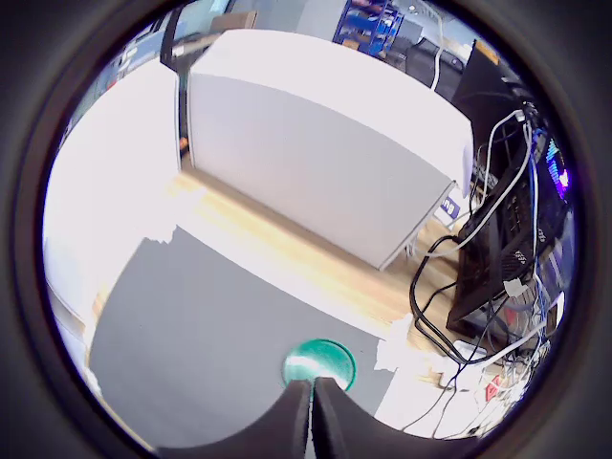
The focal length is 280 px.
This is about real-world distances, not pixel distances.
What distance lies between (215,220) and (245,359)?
196 mm

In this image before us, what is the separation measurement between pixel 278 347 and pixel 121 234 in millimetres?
275

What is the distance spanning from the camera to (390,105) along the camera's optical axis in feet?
0.702

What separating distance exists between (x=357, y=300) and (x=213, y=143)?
289mm

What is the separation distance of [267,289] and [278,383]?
0.124 m

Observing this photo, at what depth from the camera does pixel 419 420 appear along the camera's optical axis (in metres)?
0.246

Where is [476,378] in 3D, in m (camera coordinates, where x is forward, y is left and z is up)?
(0.270, -0.281, -0.237)

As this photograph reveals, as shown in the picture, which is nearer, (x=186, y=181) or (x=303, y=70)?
(x=303, y=70)

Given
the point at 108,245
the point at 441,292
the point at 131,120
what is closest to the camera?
the point at 131,120

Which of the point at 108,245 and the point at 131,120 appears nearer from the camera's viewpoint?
the point at 131,120

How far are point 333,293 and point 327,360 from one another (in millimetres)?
92

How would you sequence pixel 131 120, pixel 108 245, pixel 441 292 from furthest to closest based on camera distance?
pixel 441 292, pixel 108 245, pixel 131 120

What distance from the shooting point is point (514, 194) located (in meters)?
0.252

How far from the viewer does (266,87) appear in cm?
22.8

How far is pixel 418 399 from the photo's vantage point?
0.885 feet

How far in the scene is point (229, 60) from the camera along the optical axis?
229 mm

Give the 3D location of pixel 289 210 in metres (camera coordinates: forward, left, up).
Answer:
(0.374, 0.027, 0.036)

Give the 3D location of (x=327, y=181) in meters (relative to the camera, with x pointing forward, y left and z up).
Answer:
(0.298, -0.021, 0.062)

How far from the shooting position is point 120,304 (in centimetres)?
25.8

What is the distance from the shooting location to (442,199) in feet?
0.774

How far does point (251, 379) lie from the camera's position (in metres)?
0.260

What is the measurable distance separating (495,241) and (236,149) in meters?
0.387
